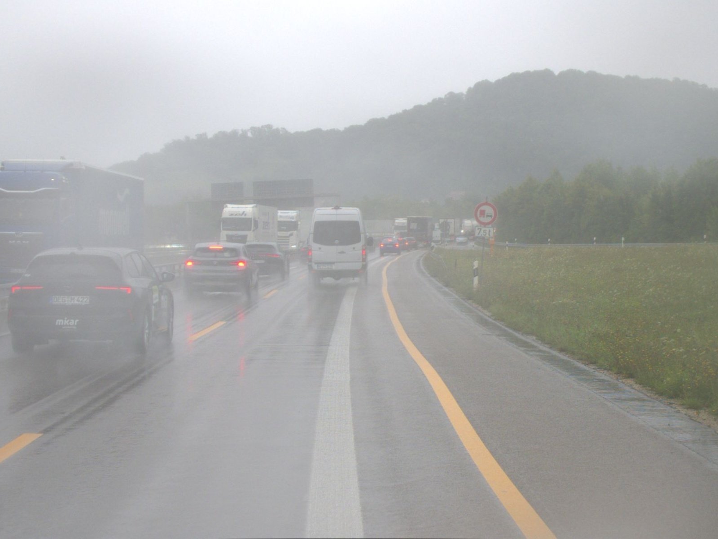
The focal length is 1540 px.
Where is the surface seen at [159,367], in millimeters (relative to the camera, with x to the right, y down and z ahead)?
(-2419, 1184, 18631)

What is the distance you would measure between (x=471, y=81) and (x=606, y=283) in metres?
7.48

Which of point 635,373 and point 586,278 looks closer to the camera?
point 635,373

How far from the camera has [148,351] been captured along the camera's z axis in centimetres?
1945

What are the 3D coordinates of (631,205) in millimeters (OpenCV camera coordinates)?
(8326, -1960, 47067)

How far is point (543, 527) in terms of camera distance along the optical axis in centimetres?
819

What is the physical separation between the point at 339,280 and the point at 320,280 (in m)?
0.67

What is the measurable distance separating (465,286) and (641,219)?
5802mm

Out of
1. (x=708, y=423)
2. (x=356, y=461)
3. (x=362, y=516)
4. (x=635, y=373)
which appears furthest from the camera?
(x=635, y=373)

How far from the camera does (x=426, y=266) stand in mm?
48388

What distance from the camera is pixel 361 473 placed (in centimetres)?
1009

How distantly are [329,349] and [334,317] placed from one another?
104 cm

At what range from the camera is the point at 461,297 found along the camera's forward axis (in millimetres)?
48142

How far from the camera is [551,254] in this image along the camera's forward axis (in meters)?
47.9

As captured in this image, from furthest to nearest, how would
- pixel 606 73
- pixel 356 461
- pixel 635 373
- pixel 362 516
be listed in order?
pixel 606 73 → pixel 635 373 → pixel 356 461 → pixel 362 516

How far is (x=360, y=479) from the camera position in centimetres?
986

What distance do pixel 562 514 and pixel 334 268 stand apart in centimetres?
4174

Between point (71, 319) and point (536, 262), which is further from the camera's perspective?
point (536, 262)

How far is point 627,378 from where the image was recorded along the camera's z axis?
18635 millimetres

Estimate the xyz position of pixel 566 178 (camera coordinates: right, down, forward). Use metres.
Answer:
(6.42, -2.78, 47.64)

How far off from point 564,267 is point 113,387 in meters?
30.5

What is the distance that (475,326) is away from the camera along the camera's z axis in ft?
157

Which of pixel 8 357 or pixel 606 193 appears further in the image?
pixel 606 193
